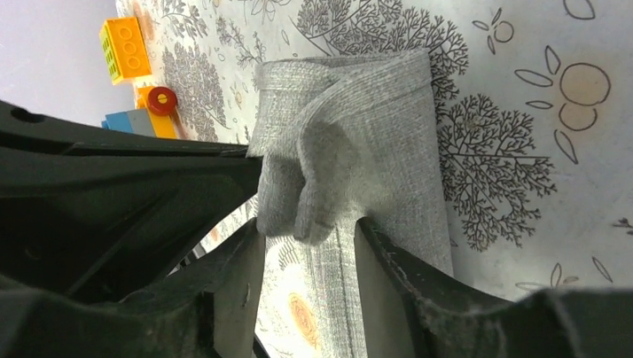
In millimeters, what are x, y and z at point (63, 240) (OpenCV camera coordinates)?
(-83, 20, 124)

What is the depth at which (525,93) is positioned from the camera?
102 millimetres

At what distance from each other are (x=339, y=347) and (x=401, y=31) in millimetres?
137

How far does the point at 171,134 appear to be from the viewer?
1.261 feet

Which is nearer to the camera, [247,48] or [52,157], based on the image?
[52,157]

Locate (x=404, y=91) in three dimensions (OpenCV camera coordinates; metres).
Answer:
(0.027, -0.027, 0.117)

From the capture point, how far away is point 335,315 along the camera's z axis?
0.571ft

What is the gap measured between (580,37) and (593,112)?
0.018 m

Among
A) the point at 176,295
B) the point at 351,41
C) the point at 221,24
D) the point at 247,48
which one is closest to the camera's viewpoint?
the point at 176,295

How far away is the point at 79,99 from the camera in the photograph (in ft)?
1.886

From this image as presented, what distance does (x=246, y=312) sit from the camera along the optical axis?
0.349 feet

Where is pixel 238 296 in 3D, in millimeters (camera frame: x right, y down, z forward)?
(-20, 30, 97)

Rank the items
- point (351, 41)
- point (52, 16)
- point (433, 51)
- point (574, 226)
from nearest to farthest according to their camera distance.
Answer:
point (574, 226), point (433, 51), point (351, 41), point (52, 16)

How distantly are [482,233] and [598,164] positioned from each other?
0.042 metres

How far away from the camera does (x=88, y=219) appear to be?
0.405 feet

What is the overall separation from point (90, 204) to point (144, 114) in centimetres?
28.3

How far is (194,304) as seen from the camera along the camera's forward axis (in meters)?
0.067

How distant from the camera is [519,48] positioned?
10.0 cm

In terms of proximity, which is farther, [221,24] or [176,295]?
[221,24]

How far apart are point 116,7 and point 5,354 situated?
57.6 centimetres

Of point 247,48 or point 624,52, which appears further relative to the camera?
point 247,48

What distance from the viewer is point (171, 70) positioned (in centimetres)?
36.7

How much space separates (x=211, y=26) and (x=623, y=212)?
25.0 centimetres
